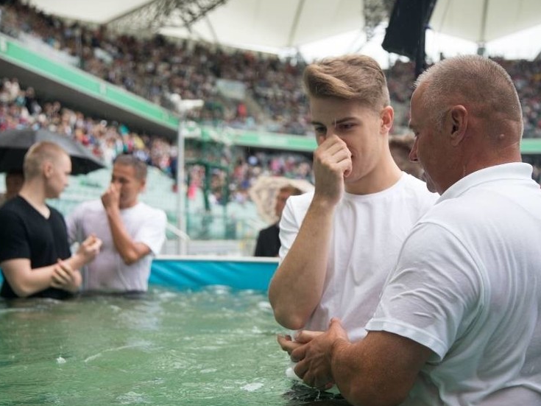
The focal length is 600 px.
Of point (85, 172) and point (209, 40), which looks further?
point (209, 40)

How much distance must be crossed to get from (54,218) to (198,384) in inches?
96.8

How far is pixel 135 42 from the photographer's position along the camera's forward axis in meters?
27.3

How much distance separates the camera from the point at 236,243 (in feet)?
34.7

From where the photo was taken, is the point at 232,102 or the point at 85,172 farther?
the point at 232,102

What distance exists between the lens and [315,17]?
107ft

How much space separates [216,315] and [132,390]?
83.1 inches

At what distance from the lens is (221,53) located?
3202 centimetres

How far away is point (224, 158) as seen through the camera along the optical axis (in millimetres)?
22255

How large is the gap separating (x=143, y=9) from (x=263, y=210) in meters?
23.3

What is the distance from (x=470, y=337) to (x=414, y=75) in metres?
3.19

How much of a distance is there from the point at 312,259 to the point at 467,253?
61 centimetres

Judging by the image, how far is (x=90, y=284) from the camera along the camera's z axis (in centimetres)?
482

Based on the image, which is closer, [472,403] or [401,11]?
[472,403]

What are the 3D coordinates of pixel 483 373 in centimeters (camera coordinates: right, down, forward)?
(44, 36, 125)

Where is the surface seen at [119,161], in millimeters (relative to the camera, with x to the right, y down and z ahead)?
(-1157, -322, 4665)

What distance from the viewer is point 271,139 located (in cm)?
2975

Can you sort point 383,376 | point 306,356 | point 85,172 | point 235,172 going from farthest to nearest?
point 235,172, point 85,172, point 306,356, point 383,376

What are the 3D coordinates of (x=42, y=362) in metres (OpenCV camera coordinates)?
(-1.00, 0.69, 2.66)

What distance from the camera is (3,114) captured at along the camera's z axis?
14.9 metres

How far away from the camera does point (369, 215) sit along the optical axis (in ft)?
6.25

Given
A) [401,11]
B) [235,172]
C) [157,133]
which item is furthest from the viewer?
[157,133]

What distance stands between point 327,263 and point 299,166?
27.2 meters
